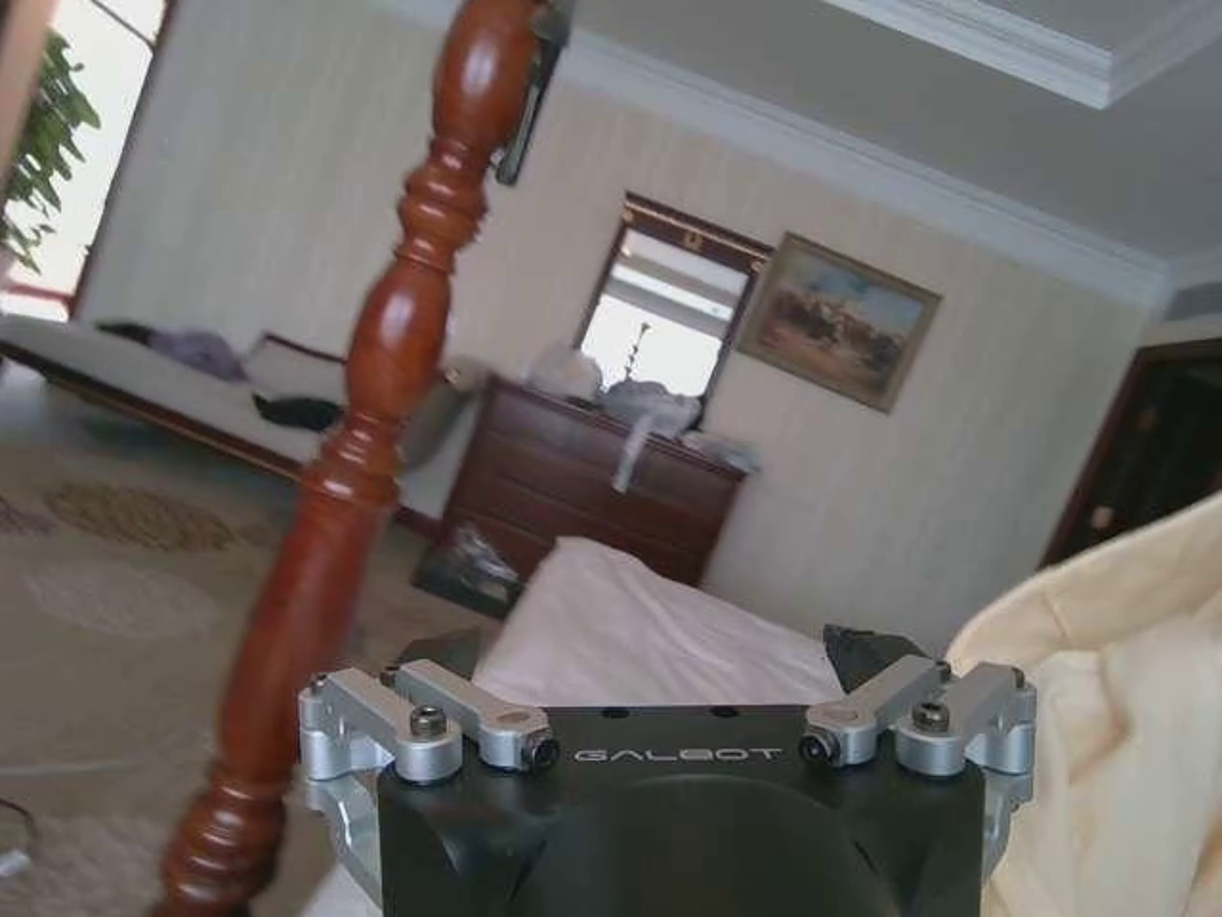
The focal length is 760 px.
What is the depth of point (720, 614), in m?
1.640
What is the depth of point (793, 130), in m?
3.566
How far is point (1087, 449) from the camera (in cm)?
363.7
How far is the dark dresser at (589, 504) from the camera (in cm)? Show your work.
Actual span ≈ 112.9 cm
Edge pixels: (464, 461), (713, 547)
Span in pixels = sqrt((713 - 464)^2 + (547 - 461)^2) = 263 px
Distance from the camera = focal length * actual span / span in pixels = 760 * 112.9 / 263 = 326.3 cm
